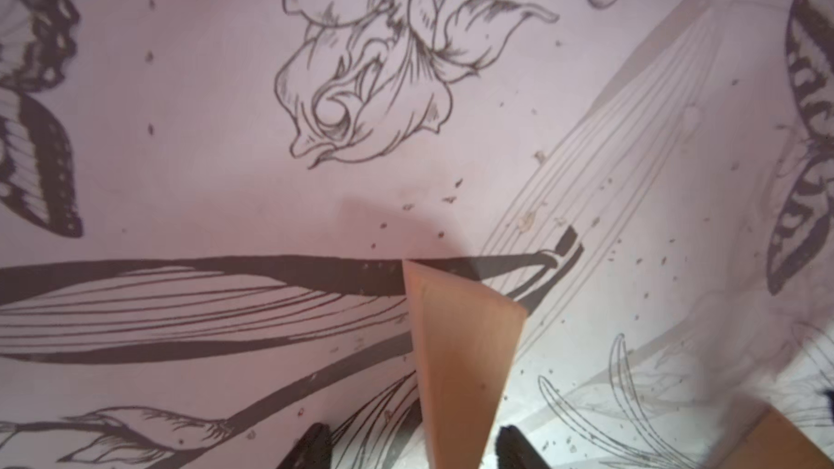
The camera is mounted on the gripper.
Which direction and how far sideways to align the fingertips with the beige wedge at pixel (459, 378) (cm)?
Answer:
1.0 cm right
